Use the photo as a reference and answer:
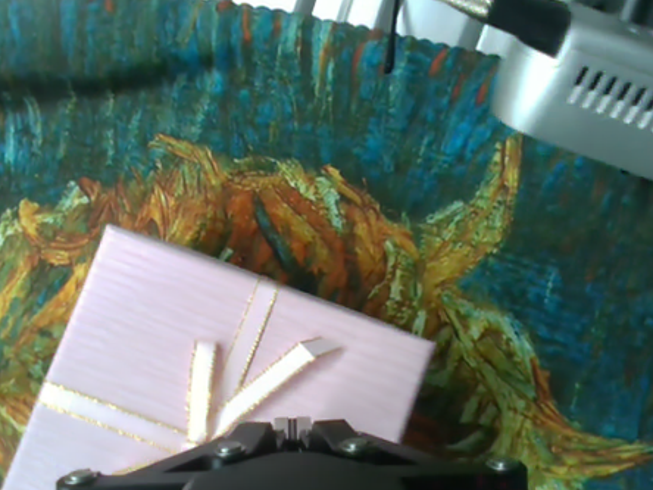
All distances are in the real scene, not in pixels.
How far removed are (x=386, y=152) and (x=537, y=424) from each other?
0.511 feet

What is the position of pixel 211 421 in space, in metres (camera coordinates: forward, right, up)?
(0.270, -0.047, -0.072)

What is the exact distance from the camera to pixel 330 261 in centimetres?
33.7

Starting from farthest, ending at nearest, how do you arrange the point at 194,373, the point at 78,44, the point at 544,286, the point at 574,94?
1. the point at 544,286
2. the point at 78,44
3. the point at 194,373
4. the point at 574,94

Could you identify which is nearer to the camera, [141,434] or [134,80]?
[141,434]

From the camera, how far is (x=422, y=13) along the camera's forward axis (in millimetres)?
311

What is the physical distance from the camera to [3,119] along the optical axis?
1.107 feet

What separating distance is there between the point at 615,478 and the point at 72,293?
0.955 feet

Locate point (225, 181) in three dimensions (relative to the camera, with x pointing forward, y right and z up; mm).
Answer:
(336, -51, 32)

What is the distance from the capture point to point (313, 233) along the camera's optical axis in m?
0.34

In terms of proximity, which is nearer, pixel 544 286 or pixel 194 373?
pixel 194 373

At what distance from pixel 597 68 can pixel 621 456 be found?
26.2 cm

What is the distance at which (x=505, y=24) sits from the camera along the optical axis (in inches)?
5.31

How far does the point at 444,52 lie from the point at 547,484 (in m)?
0.22

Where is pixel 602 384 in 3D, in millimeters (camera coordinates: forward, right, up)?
(330, 134, -68)

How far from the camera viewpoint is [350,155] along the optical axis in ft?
1.07

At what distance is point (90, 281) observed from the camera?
279mm

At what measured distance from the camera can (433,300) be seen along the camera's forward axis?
33.4 centimetres

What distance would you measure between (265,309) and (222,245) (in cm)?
7.6

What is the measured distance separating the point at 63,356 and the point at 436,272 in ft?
0.58

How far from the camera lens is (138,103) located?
1.088 feet

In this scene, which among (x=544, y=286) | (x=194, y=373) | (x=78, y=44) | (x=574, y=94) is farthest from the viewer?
(x=544, y=286)

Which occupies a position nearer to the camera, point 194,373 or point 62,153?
point 194,373
